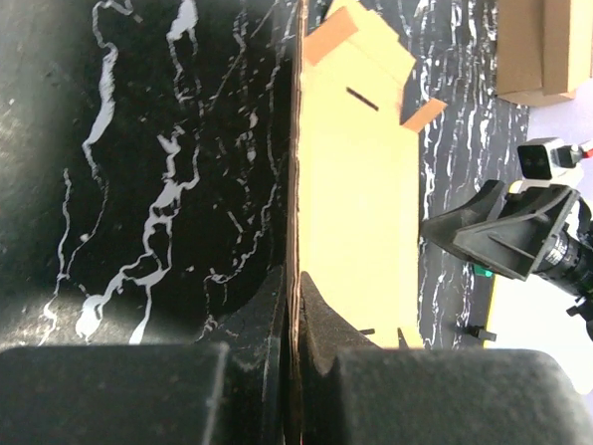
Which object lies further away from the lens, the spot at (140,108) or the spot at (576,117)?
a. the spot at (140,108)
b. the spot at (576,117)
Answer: b
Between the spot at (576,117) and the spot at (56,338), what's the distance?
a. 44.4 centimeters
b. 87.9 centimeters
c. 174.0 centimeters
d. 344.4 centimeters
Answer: b
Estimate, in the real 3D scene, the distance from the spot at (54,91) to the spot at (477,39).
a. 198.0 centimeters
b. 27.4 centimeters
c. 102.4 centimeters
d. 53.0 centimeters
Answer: d
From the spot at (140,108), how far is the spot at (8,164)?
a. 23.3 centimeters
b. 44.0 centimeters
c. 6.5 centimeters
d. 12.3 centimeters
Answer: c
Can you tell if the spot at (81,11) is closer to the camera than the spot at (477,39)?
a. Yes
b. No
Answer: a
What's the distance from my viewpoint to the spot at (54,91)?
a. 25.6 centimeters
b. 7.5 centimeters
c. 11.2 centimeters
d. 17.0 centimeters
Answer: d
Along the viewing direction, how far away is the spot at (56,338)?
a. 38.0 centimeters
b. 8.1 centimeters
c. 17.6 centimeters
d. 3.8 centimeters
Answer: c
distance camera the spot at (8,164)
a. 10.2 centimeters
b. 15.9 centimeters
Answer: b
